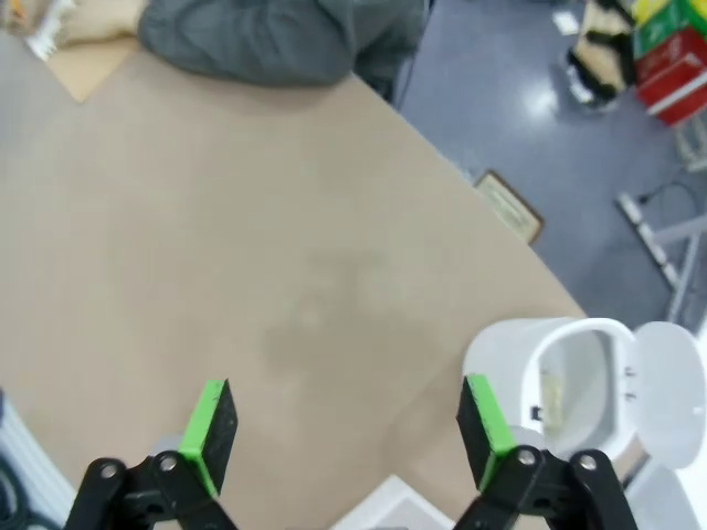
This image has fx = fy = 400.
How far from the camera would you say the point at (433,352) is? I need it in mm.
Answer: 404 mm
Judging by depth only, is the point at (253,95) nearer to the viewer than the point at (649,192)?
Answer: yes
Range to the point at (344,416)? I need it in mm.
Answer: 391 mm
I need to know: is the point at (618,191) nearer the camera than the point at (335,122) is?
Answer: no
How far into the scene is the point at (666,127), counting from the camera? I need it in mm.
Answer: 1475 mm
